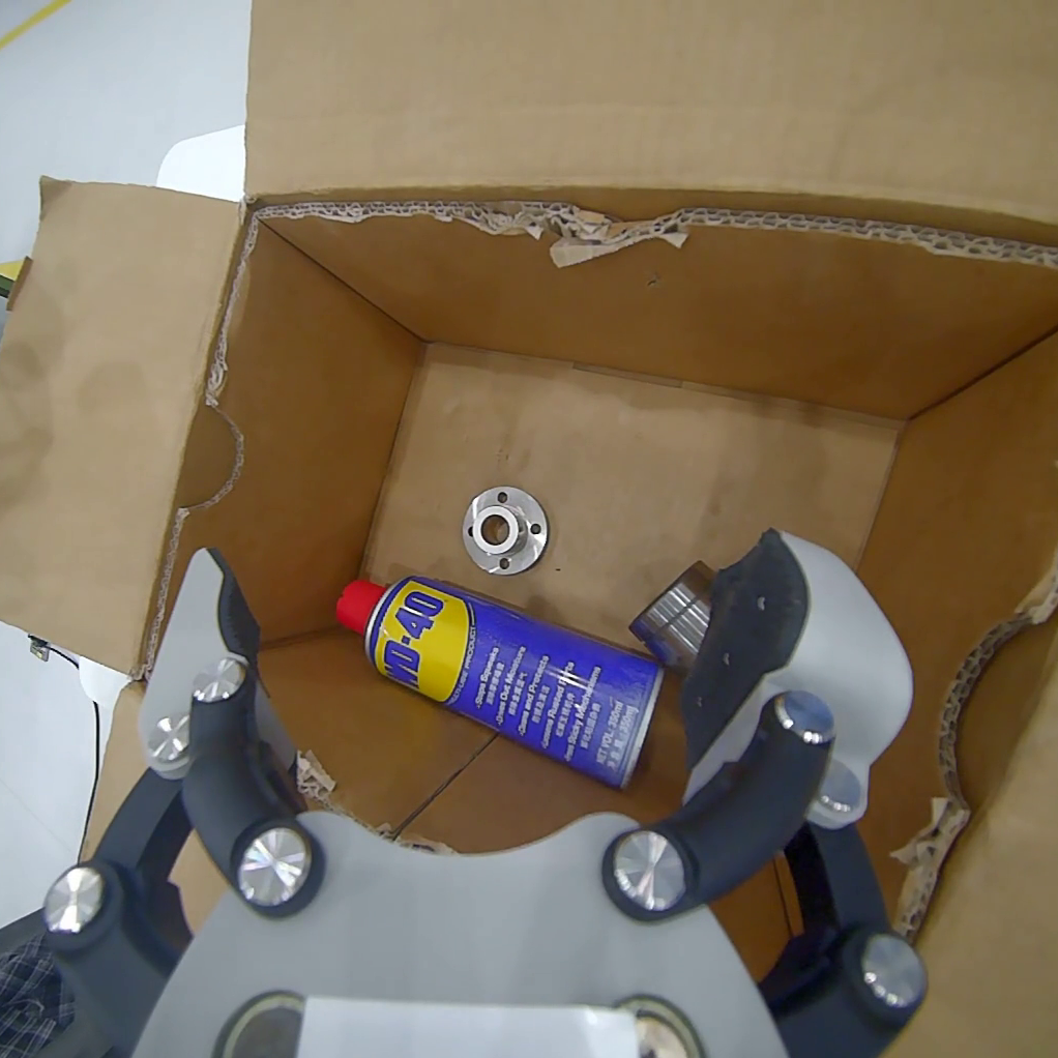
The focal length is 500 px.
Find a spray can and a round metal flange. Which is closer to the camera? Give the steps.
Spray can: at (572, 696), depth ≈ 24.4 cm
Round metal flange: at (504, 529), depth ≈ 32.5 cm
Comparison: 24.4 < 32.5
Closer: spray can
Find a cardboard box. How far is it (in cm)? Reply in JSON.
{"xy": [693, 274], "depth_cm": 16.4}
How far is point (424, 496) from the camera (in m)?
0.35
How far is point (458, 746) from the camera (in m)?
0.26
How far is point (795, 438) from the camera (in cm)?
25.9
